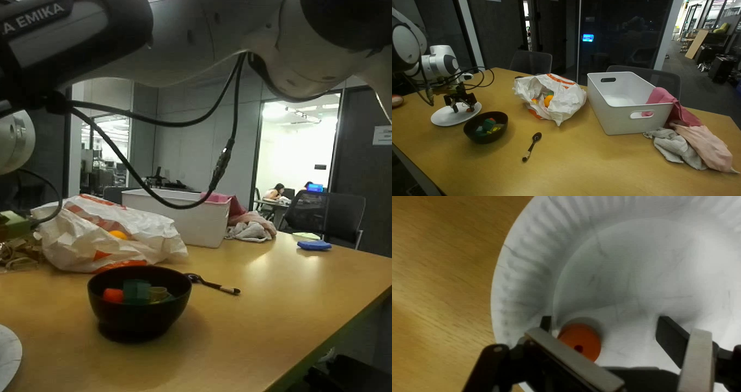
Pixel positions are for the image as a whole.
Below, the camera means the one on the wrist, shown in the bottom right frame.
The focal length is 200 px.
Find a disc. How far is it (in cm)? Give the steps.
Pixel: (581, 338)
Opposite edges: (565, 326), (600, 350)
Apparent size = sqrt((600 - 565)^2 + (350 - 326)^2) = 42 px
True size: about 3.4 cm
Distance = focal length * true size / apparent size = 200 * 3.4 / 42 = 16.2 cm
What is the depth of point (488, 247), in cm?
15.8
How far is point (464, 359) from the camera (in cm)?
18.6
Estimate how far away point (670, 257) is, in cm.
15.1
